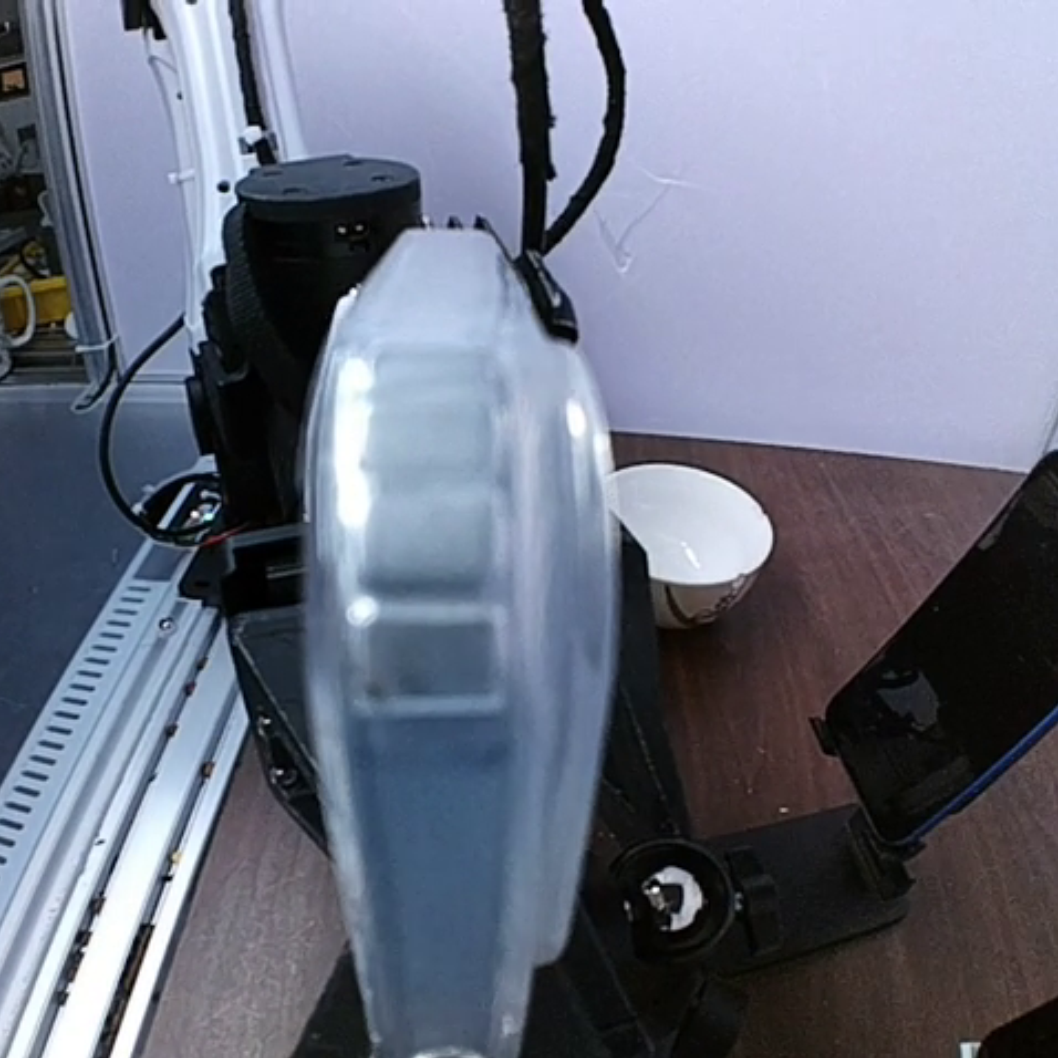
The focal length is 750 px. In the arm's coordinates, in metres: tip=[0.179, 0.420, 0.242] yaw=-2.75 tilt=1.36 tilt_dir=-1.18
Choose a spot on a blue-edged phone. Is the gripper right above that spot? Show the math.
Blue-edged phone: pixel (979, 667)
Spot straight below the gripper: below the picture
Gap right in the picture ~ 0.187 m
Gap up in the picture ~ 0.100 m
Picture right, in the arm's axes = (cos(yaw), sin(yaw)) = (cos(-2.75), sin(-2.75)) = (-0.924, -0.382)
Picture up, in the arm's axes = (-sin(yaw), cos(yaw)) = (0.382, -0.924)
Move = gap right * picture right + gap up * picture up = 0.187 * (-0.924, -0.382) + 0.100 * (0.382, -0.924) = (-0.135, -0.164) m
Target = tip + move = (0.179, 0.420) + (-0.135, -0.164) = (0.044, 0.256) m
Length of the move = sqrt((-0.135)**2 + (-0.164)**2) = 0.212 m
Lined up (within 0.02 m)? 0.212 >= 0.02, so no
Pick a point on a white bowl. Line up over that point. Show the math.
White bowl: pixel (691, 534)
Spot straight below the gripper: below the picture
Gap right in the picture ~ 0.167 m
Gap up in the picture ~ 0.337 m
Picture right, in the arm's axes = (cos(yaw), sin(yaw)) = (cos(-2.75), sin(-2.75)) = (-0.924, -0.382)
Picture up, in the arm's axes = (-sin(yaw), cos(yaw)) = (0.382, -0.924)
Move = gap right * picture right + gap up * picture up = 0.167 * (-0.924, -0.382) + 0.337 * (0.382, -0.924) = (-0.026, -0.375) m
Target = tip + move = (0.179, 0.420) + (-0.026, -0.375) = (0.153, 0.045) m
Length of the move = sqrt((-0.026)**2 + (-0.375)**2) = 0.376 m
Already lined up (within 0.02 m)? 0.376 >= 0.02, so no
